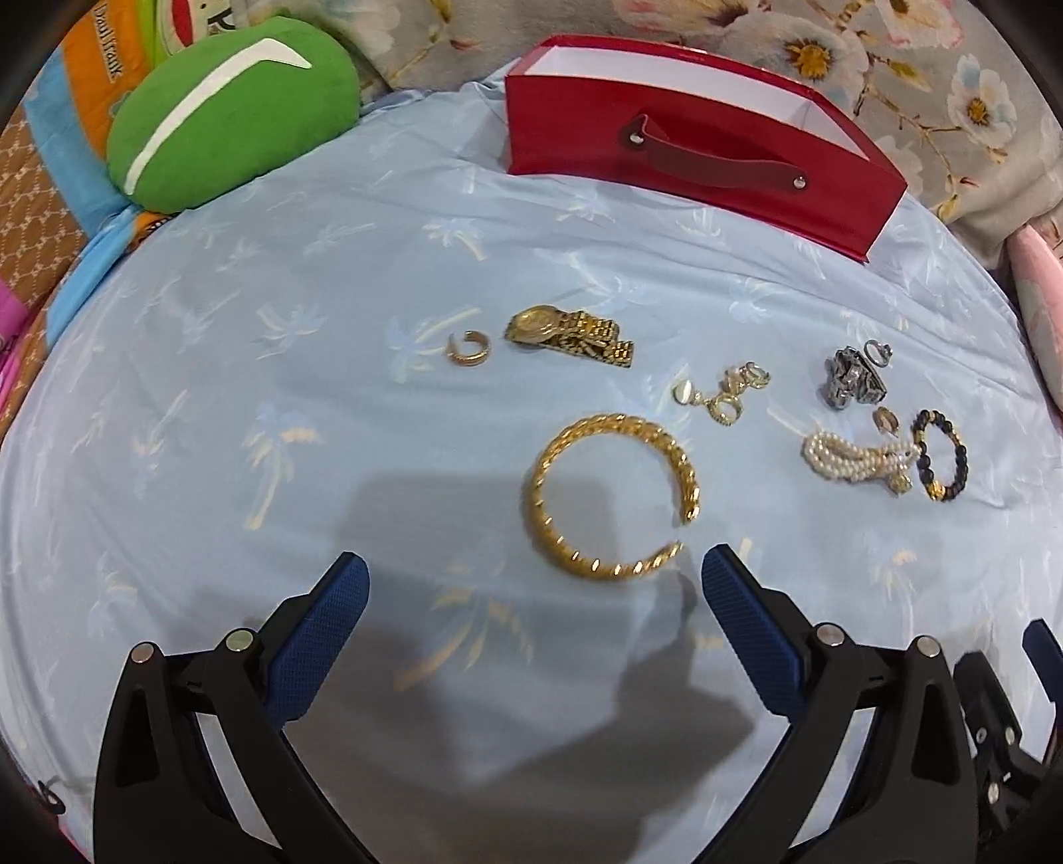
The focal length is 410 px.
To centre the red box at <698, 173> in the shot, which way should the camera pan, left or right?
Right
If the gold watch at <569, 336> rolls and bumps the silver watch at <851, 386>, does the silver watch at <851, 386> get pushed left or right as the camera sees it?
Right
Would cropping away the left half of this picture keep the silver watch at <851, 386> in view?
Yes
